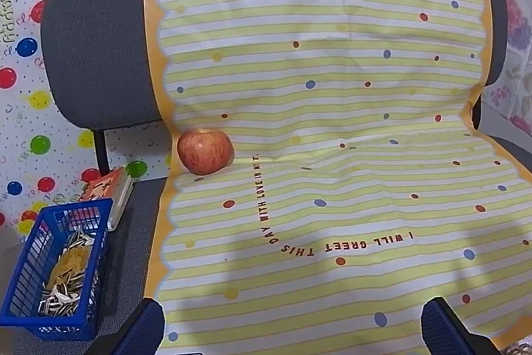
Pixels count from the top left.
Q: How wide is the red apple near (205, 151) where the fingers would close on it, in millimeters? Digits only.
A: 81
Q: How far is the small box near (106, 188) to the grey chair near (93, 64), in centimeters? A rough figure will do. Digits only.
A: 19
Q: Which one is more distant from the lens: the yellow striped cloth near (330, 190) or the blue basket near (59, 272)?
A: yellow striped cloth
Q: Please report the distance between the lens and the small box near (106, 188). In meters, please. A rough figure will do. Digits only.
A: 0.41
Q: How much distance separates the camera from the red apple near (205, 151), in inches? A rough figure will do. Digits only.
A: 18
